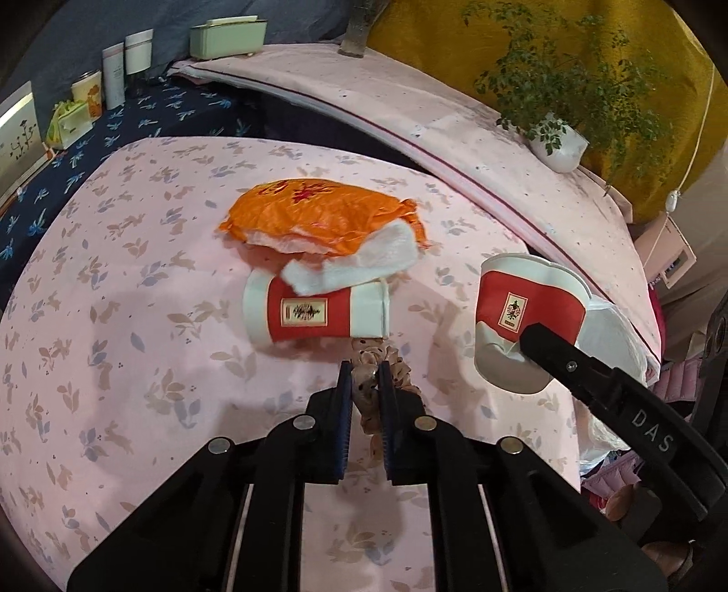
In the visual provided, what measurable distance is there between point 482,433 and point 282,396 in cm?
15.8

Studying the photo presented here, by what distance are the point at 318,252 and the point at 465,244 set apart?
0.676 feet

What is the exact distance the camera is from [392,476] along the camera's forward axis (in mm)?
64

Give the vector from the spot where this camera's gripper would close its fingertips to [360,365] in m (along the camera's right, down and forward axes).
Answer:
(-0.002, -0.001, 0.002)

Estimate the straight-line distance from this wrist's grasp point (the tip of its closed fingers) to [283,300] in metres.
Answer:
0.066

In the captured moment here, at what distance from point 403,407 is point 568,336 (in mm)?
126

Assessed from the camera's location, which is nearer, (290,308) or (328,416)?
(328,416)

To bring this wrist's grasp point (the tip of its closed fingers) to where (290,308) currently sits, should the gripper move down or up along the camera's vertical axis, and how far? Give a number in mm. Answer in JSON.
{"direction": "up", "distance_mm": 27}

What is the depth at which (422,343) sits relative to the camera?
8.88 inches

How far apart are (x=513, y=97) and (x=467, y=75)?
0.432 metres

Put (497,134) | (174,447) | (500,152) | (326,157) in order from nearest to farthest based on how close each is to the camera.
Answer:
1. (174,447)
2. (326,157)
3. (500,152)
4. (497,134)

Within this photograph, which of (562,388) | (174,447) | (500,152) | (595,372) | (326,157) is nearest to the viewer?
(595,372)

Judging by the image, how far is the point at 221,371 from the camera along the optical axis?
0.171 meters

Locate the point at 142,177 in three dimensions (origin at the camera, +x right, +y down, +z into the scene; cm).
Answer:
(-28.5, -15.2, 24.9)

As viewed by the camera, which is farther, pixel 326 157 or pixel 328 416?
pixel 326 157

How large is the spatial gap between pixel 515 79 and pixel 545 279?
552 millimetres

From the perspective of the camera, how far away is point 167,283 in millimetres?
190

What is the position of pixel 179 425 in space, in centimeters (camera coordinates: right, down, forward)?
(-12.4, 8.7, 14.3)

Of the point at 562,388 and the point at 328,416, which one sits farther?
the point at 562,388

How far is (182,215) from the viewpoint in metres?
0.230

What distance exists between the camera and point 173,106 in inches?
15.85

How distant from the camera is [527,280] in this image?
0.163 m

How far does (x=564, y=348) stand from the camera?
109 millimetres

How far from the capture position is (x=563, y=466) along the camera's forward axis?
7.37 inches

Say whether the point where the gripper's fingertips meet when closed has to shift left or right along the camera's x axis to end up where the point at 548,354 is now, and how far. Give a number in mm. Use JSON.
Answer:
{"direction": "right", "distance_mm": 90}

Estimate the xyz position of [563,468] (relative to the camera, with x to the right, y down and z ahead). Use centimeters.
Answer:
(19.8, 17.2, 18.5)

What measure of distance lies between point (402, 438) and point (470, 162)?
39.7cm
